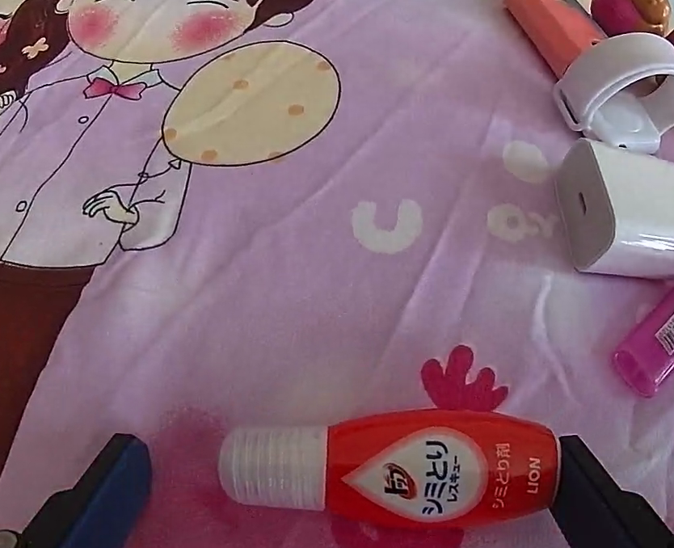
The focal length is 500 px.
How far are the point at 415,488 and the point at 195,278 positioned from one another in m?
0.080

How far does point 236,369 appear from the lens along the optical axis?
0.121 meters

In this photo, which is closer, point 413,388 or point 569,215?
point 413,388

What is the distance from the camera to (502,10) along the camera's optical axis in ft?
0.679

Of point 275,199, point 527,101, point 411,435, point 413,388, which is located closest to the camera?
point 411,435

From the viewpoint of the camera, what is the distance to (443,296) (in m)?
0.135

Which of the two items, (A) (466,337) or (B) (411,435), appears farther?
(A) (466,337)

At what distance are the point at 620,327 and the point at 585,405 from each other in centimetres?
3.0

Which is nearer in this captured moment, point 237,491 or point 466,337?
point 237,491

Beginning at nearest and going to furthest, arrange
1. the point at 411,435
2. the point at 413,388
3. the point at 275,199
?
the point at 411,435 < the point at 413,388 < the point at 275,199

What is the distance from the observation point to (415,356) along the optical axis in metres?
0.126

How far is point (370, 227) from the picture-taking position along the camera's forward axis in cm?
14.4

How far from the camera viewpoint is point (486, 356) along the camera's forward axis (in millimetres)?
127

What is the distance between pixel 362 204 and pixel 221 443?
0.079 m

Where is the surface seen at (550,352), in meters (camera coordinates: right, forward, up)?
(0.060, 0.129, -0.022)

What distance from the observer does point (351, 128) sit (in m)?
0.163

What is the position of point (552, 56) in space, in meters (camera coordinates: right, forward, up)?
(0.091, 0.182, 0.094)

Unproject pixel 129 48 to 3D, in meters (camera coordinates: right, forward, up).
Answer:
(-0.086, 0.178, 0.095)

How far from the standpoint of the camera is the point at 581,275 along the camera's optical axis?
0.469 feet

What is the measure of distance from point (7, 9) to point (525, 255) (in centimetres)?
26.8

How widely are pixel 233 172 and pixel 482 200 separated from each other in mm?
79

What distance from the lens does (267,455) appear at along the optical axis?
0.320 ft

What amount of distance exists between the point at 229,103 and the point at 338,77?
0.134 feet
